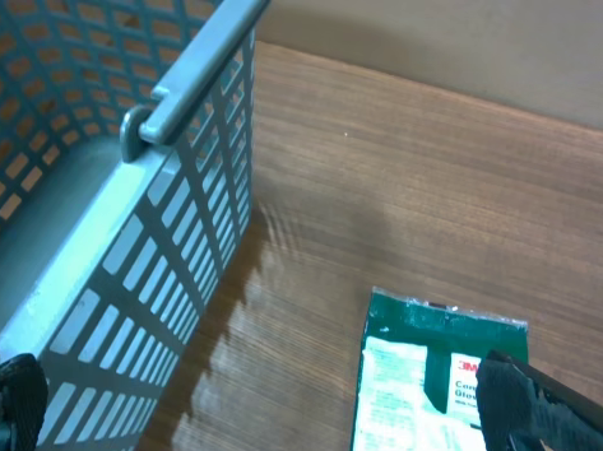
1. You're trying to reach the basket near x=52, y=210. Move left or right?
left
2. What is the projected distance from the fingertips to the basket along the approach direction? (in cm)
33.7
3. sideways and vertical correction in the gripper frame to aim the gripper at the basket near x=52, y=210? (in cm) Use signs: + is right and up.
[-22.6, -10.4]
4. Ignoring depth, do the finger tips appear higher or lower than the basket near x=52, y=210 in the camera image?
lower
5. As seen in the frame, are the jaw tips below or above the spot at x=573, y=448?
above
